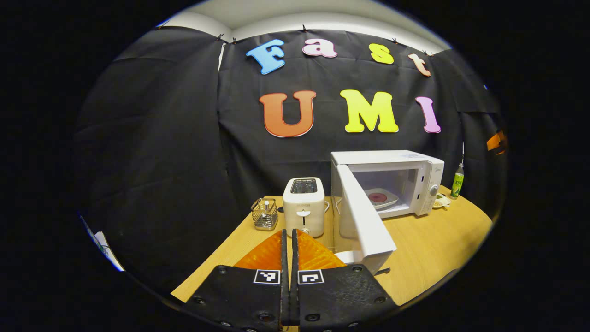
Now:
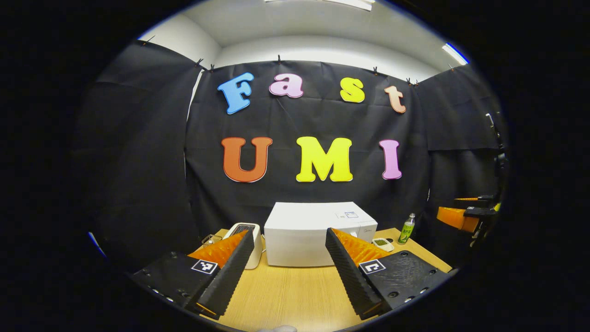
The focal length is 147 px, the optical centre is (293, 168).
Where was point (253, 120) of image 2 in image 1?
[291, 77]
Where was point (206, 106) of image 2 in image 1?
[236, 71]
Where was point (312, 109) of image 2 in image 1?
[349, 67]
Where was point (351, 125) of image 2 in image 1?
[388, 82]
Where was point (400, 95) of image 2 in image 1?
[422, 61]
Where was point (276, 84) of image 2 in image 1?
[308, 46]
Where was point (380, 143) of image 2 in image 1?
[417, 99]
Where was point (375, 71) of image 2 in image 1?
[395, 41]
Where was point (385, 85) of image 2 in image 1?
[407, 52]
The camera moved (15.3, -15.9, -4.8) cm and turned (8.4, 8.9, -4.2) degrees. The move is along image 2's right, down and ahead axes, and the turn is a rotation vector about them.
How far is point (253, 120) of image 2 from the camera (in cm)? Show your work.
Match in image 1: (291, 77)
Lens distortion: too large to triangulate
Depth ≈ 79.8 cm
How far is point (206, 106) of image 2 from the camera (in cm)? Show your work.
Match in image 1: (236, 71)
Lens distortion: too large to triangulate
Depth ≈ 75.0 cm
